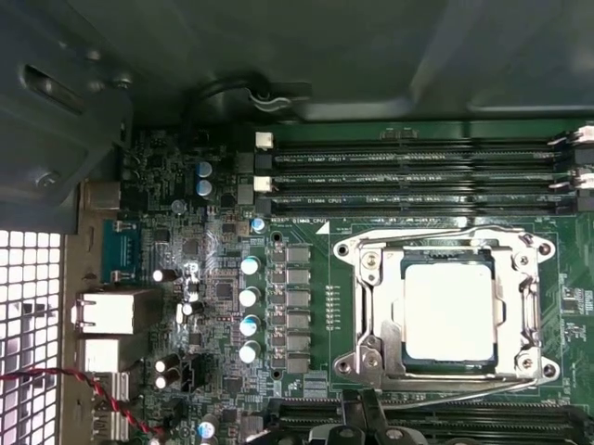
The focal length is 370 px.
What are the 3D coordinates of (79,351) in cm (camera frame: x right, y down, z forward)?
(-9.3, 5.3, 15.5)

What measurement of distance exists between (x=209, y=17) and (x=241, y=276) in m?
0.114

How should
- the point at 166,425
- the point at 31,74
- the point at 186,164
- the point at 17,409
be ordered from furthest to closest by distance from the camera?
the point at 186,164, the point at 166,425, the point at 17,409, the point at 31,74

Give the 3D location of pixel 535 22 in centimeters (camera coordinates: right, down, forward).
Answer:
(7.0, -6.0, 10.7)

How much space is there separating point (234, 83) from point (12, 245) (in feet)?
0.323

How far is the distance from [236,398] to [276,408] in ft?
0.075

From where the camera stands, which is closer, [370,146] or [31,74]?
[31,74]

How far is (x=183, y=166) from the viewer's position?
0.611ft

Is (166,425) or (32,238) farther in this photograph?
(166,425)

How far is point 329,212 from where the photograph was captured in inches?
7.04

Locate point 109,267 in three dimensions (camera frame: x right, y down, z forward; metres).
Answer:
(-0.091, 0.020, 0.176)

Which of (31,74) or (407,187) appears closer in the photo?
(31,74)

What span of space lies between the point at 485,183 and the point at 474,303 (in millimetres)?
57

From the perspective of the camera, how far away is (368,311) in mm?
170

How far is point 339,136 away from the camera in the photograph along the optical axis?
0.593ft

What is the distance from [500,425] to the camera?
16.5 centimetres

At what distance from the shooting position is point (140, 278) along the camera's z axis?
0.601 ft

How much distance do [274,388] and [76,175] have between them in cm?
12.7

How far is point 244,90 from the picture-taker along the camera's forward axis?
0.506ft

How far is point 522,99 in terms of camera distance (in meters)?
0.159

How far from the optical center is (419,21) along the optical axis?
0.355 feet

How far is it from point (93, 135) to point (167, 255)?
0.074 meters

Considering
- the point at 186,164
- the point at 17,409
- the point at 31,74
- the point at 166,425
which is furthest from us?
the point at 186,164
